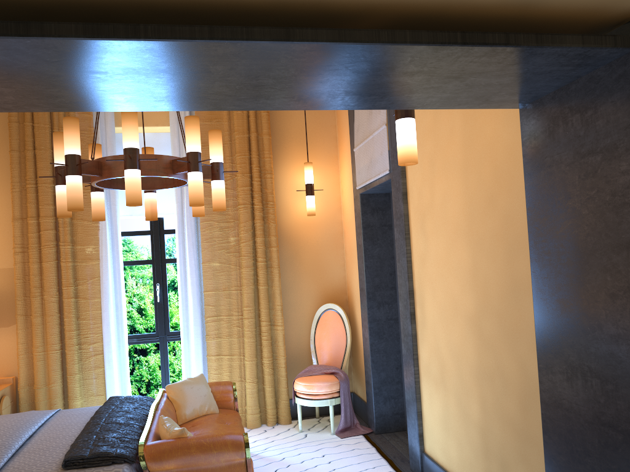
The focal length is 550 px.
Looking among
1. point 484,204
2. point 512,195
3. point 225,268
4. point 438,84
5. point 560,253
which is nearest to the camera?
point 438,84

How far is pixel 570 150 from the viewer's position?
1803 mm

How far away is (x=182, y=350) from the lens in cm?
526

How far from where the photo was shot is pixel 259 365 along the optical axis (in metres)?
5.36

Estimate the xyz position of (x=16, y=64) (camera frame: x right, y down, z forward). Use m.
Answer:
(-0.74, -0.45, 1.35)

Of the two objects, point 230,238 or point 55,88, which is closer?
point 55,88

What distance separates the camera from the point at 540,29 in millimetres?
1555

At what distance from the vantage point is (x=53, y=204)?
197 inches

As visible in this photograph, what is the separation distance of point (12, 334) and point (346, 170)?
11.6ft

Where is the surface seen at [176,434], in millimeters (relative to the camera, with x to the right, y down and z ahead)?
(-791, 1074, 3123)

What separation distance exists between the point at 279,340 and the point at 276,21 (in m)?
4.23

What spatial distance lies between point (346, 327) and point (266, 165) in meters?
1.79

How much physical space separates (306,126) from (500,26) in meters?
4.03

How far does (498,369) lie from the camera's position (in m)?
2.77

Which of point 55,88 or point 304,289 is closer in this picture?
point 55,88

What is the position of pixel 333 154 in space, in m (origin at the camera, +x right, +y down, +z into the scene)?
(0.20, -0.98, 5.72)

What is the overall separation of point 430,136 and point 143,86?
224cm

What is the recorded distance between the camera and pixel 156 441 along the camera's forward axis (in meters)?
3.09

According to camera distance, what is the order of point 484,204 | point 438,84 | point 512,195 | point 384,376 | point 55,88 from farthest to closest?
point 384,376
point 484,204
point 512,195
point 438,84
point 55,88

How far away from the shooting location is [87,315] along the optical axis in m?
5.06

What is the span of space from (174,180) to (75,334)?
213cm

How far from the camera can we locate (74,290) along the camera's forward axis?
5049 mm

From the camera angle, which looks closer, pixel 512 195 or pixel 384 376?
pixel 512 195
